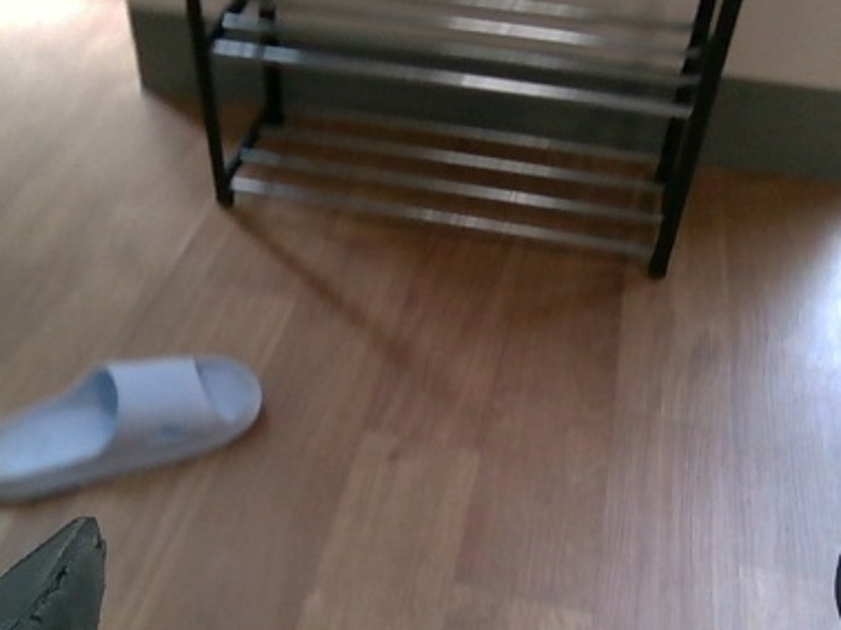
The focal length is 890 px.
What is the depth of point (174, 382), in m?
0.74
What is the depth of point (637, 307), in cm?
86.8
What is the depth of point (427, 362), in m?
0.81
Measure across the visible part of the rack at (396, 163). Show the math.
Real size ≈ 52.3 cm
Edges: (191, 43), (728, 43)
Apparent size = 728 − 191 = 537 px
